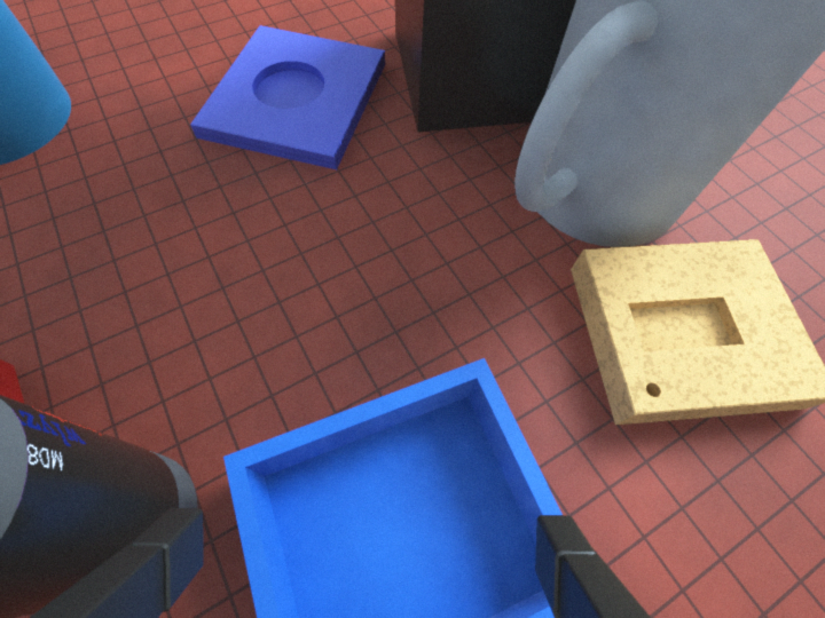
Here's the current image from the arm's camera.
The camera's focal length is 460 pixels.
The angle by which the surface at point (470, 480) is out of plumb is 90°.
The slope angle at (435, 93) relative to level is 90°.
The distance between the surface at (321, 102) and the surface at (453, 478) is 0.19 m.
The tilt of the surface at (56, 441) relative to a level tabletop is 90°.
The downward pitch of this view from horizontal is 63°.
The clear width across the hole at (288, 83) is 0.04 m.
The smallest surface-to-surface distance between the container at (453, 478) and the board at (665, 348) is 0.04 m.
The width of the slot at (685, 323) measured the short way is 0.02 m.
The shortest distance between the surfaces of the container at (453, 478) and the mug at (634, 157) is 0.06 m.
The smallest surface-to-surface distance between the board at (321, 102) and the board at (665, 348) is 0.12 m.
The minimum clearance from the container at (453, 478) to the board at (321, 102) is 0.12 m.
